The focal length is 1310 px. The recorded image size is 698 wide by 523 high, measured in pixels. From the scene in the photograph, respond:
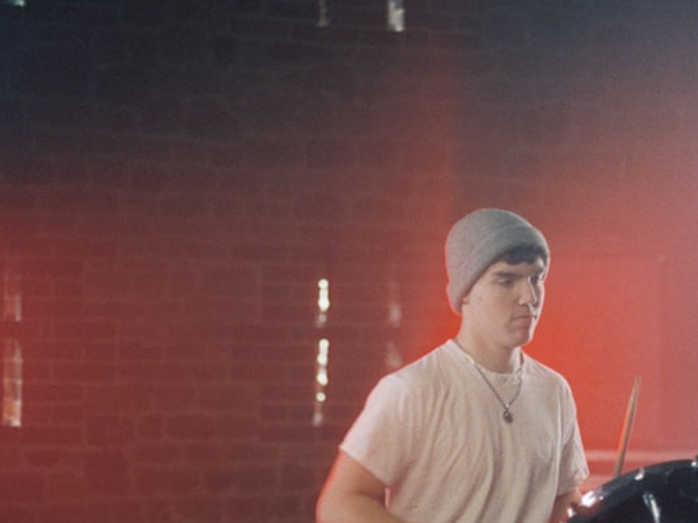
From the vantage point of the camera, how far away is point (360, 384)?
6.82m

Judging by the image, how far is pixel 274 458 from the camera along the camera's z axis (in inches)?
265

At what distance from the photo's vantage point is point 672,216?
7.26 meters

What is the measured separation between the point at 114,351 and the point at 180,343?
33 centimetres

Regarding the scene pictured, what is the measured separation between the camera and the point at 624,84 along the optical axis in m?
7.24

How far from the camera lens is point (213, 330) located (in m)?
6.69

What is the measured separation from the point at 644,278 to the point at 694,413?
80 centimetres

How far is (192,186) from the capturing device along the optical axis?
22.1 ft

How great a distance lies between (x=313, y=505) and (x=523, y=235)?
3467 mm

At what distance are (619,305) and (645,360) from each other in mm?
345

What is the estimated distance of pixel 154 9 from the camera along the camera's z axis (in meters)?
6.72

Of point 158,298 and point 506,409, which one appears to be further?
point 158,298

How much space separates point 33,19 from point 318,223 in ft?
5.71

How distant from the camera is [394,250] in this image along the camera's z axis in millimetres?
6905

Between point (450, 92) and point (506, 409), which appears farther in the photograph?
point (450, 92)

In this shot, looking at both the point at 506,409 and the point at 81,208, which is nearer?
the point at 506,409

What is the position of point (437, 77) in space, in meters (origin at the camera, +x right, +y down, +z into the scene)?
(0.47, -0.98, 7.03)

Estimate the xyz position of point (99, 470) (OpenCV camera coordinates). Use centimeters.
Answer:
(-124, 105, 654)

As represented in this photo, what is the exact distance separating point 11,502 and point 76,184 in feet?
5.27

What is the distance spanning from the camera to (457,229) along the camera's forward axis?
3.78 m

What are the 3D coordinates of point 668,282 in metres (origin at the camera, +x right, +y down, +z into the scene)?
(1.78, 0.12, 7.25)
